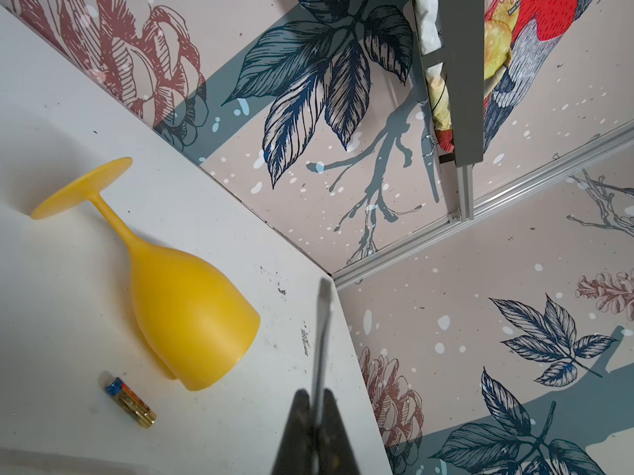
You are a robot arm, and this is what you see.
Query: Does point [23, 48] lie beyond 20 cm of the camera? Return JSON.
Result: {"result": true}
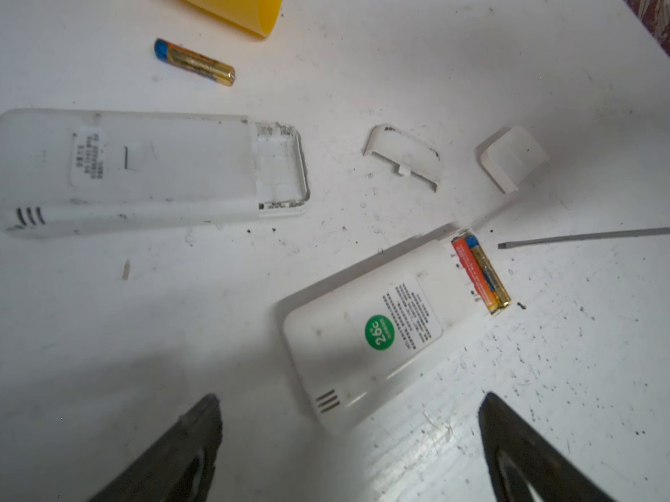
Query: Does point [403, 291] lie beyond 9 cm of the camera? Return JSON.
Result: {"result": true}
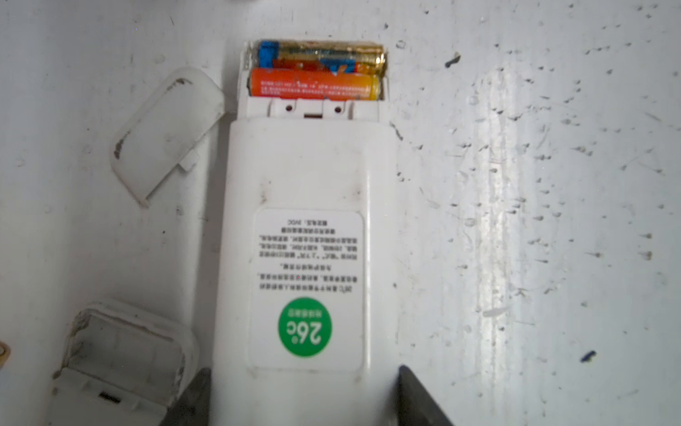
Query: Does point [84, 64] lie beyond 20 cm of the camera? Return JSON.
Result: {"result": false}
